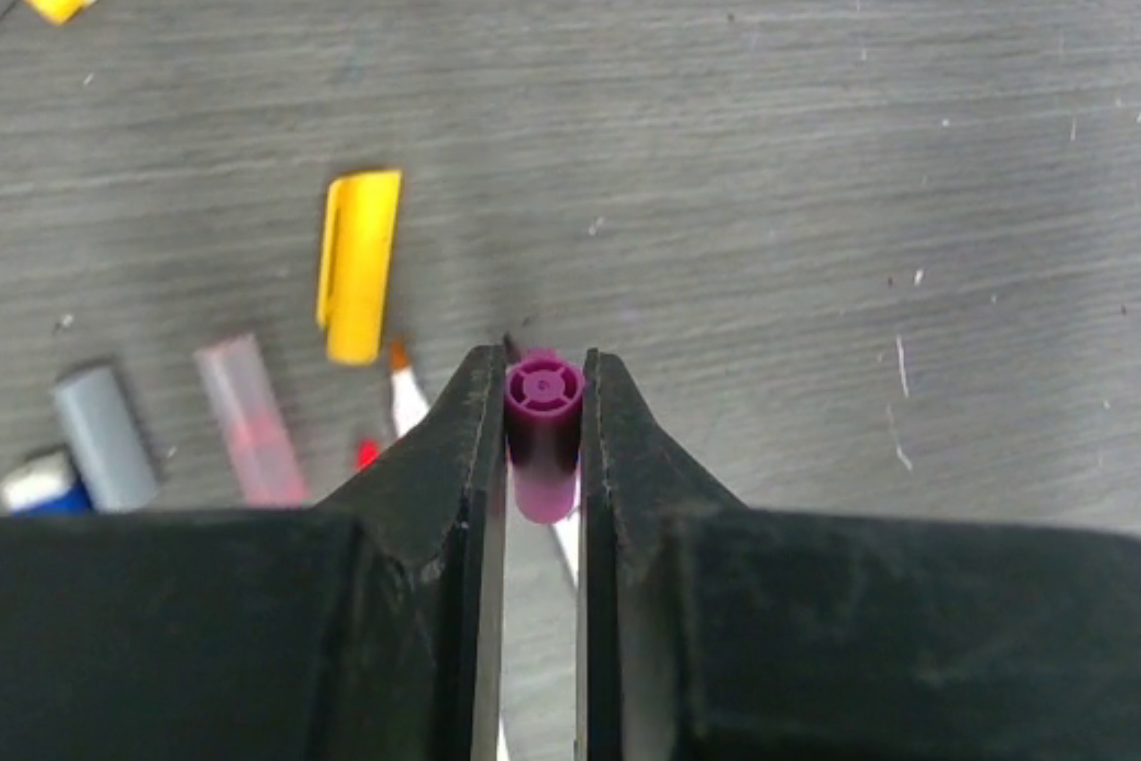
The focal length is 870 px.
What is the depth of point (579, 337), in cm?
20.9
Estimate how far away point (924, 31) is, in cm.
22.4
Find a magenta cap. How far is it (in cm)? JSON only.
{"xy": [544, 392], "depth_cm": 12.5}
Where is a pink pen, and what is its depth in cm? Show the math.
Position in the image: (231, 364)
Edges: (226, 435), (280, 416)
Size in pixels = √((280 − 226)² + (435 − 416)²) = 57 px
True size ≈ 1.2 cm
Distance from the camera = focal length × true size ÷ size in pixels = 870 × 1.2 ÷ 57 = 18.3 cm
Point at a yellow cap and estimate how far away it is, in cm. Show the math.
Position in the image: (359, 227)
Edges: (343, 364), (366, 172)
Size in pixels = √((366 − 343)² + (364 − 172)²) = 193 px
True size ≈ 4.2 cm
Distance from the camera = focal length × true size ÷ size in pixels = 870 × 4.2 ÷ 193 = 18.9 cm
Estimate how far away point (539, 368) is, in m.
0.13
